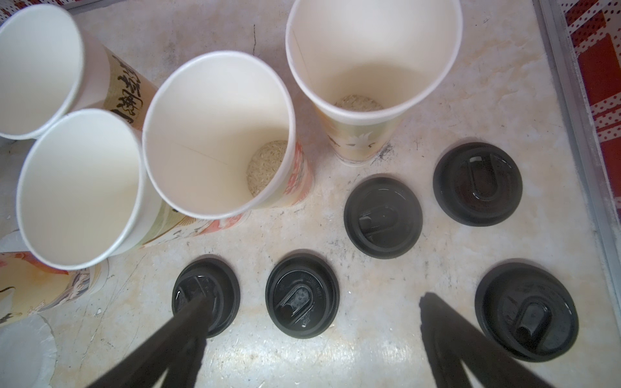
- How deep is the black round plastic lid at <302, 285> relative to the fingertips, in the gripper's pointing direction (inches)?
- Still 4.6 in.
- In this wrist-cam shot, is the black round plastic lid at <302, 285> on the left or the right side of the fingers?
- Left, no doubt.
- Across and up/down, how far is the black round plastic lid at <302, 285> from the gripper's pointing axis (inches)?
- Shift 0.5 in to the left and 4.5 in down.
